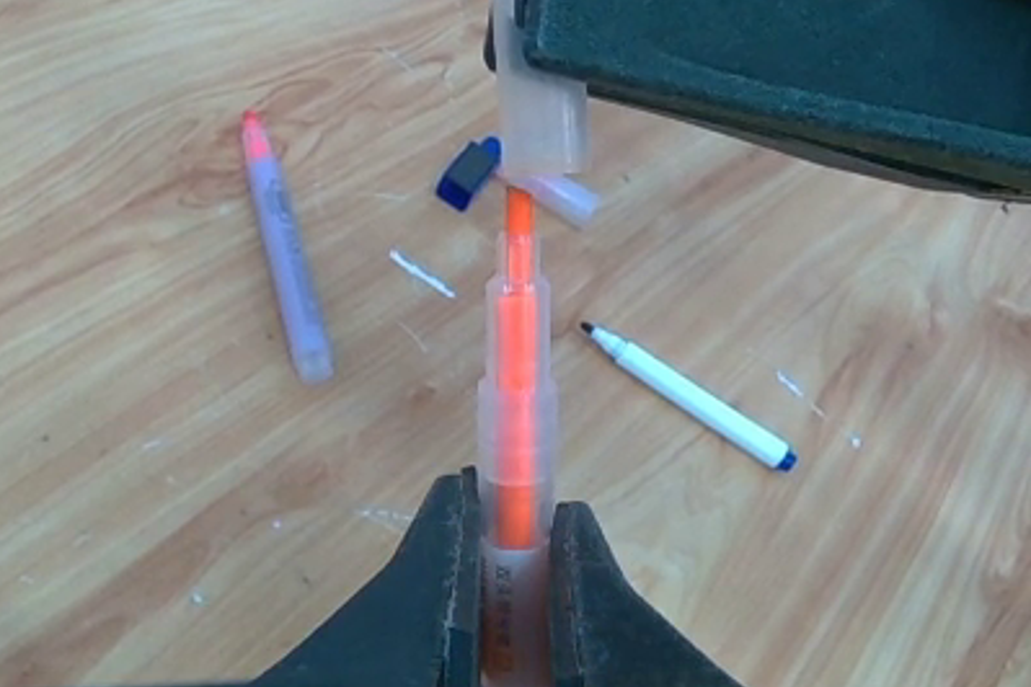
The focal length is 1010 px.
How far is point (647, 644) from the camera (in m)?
0.09
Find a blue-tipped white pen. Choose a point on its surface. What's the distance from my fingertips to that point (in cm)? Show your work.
Where the fingertips would meet: pixel (520, 514), depth: about 14.9 cm
Blue-tipped white pen: pixel (660, 378), depth: about 34.6 cm
Forward = object depth - fingertip depth = 34.6 - 14.9 = 19.7 cm
Right of the fingertips: about 4.7 cm
Down from the fingertips: about -2.2 cm
Total distance = sqrt(forward^2 + right^2 + down^2) = sqrt(19.7^2 + 4.7^2 + (-2.2)^2) = 20.4 cm
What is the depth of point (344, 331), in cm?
31.7
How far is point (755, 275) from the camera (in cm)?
40.3
